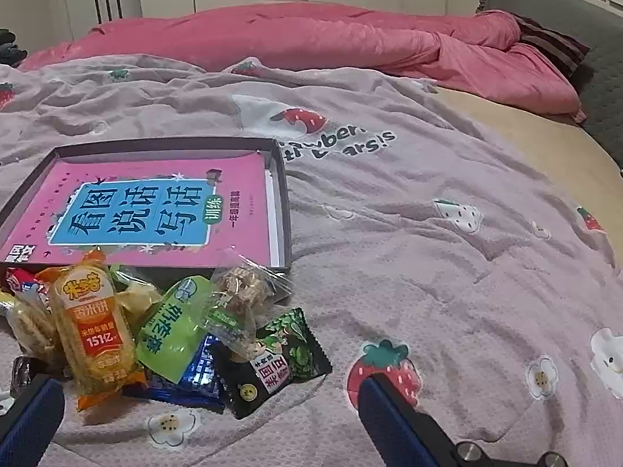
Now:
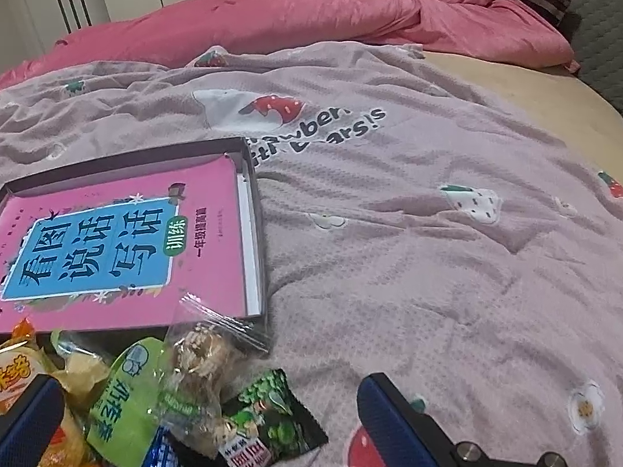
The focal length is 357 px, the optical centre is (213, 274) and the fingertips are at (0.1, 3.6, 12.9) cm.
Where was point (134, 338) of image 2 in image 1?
[184, 275]
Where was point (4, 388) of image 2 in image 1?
[75, 297]
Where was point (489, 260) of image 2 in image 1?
[466, 257]
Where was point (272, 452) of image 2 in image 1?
[290, 371]
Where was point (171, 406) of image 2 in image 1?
[219, 319]
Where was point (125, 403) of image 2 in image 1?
[175, 323]
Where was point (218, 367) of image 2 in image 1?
[257, 295]
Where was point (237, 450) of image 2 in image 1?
[264, 363]
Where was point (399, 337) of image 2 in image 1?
[390, 300]
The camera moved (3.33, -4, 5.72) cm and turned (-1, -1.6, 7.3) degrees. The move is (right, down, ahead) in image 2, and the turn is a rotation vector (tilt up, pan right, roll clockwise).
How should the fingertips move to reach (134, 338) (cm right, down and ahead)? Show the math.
Same point in image 1: (184, 275)
Lens distortion: small
Corrected for the turn = (184, 275) rotated by (1, 1.6, -7.3) degrees = (194, 272)
Shift in y = 272 - 338 = -66 px
Pixels from centre = 272 - 274 = -2 px
Depth = (focal length · move down - pixels from centre · move ahead) / shift = (357 · (-4) - (-2) · 5.72) / (-66) = (-1428 - (-11.44)) / (-66) = -1416.56 / (-66) = 21.5 cm
Right of the camera ≈ -4.9 cm
Down from the camera ≈ 4.0 cm
From the fingertips = (right, down, depth) - fingertips = (-4.9, 4.0, 21.5) - (0.1, 3.6, 12.9) = (-5.0, 0.4, 8.6) cm
Is that point where the fingertips would close? no
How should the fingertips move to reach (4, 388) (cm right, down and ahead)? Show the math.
Same point in image 1: (75, 297)
Lens distortion: too large to triangulate
Estimated depth ≈ 16.2 cm
Right of the camera ≈ -11.3 cm
Down from the camera ≈ 6.2 cm
From the fingertips = (right, down, depth) - fingertips = (-11.3, 6.2, 16.2) - (0.1, 3.6, 12.9) = (-11.4, 2.6, 3.3) cm
Is that point where the fingertips would close? no
